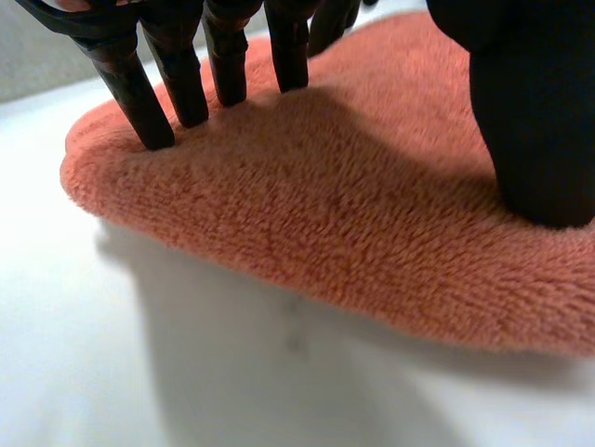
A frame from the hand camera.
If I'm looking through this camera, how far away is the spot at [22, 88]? 57.9 centimeters
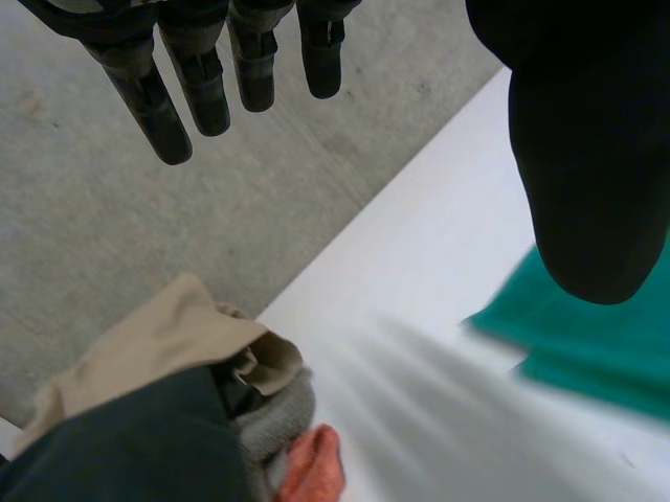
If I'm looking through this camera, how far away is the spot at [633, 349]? 21.1 centimeters
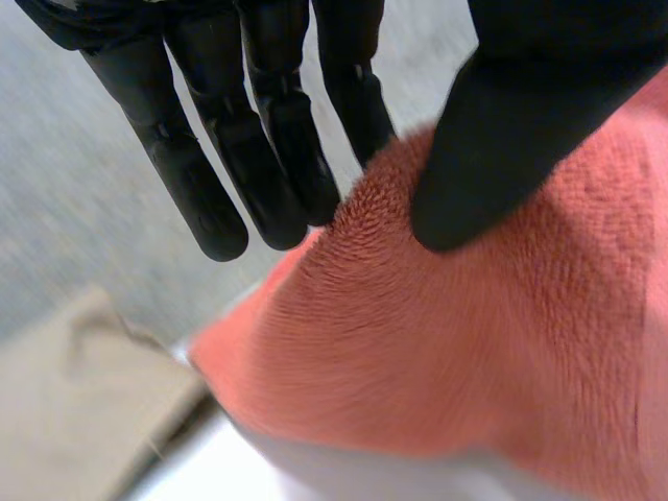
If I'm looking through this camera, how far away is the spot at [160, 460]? 28.0 centimeters
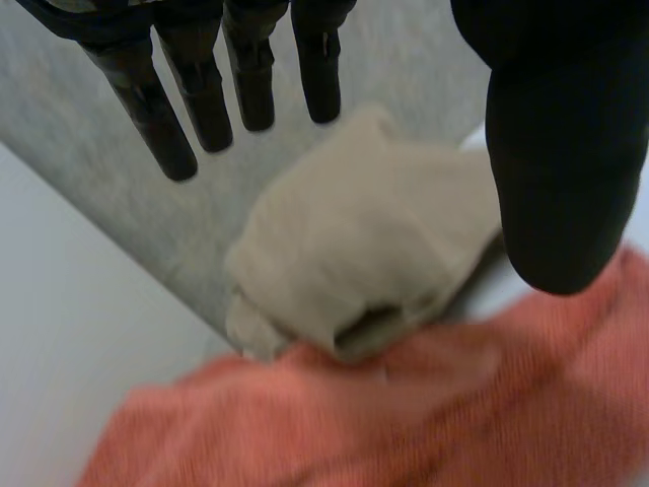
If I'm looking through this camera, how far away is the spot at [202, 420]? 20.0 centimeters
